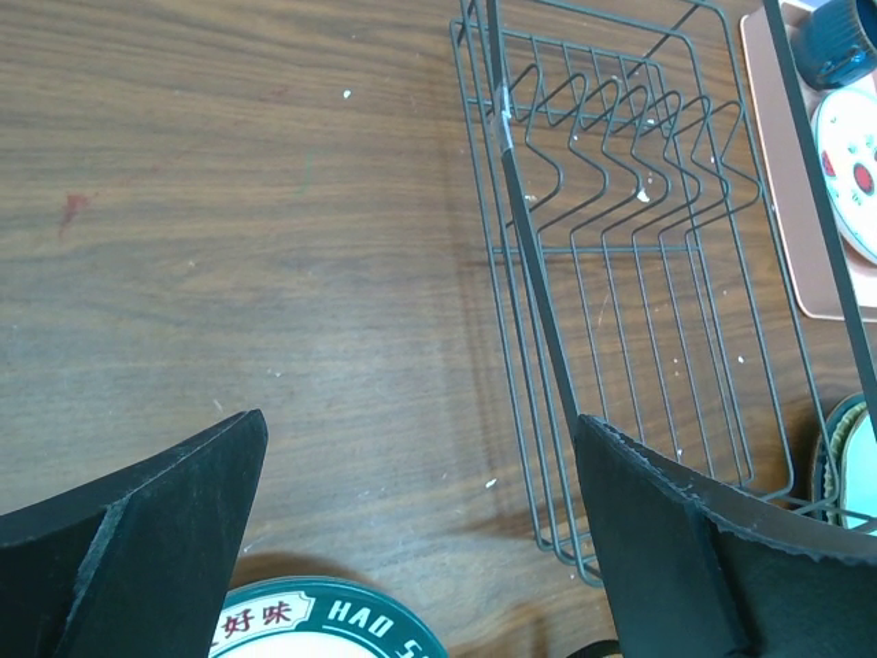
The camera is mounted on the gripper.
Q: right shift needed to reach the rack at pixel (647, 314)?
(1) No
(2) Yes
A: (2) Yes
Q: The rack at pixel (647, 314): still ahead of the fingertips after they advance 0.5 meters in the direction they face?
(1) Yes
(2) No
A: (2) No
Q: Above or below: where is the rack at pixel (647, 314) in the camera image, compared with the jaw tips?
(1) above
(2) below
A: (1) above
